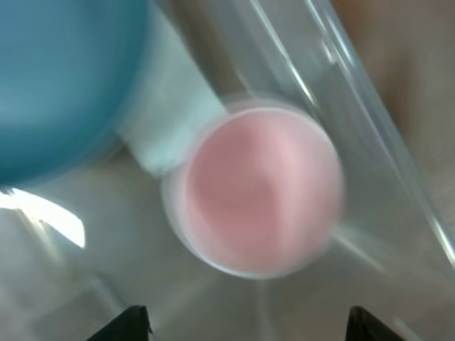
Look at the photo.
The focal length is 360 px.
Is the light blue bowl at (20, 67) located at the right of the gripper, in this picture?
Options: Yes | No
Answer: No
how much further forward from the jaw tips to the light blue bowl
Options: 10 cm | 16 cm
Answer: 16 cm
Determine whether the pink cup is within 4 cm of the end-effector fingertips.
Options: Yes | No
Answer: No
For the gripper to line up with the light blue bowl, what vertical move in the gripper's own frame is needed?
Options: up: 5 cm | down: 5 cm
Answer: up: 5 cm
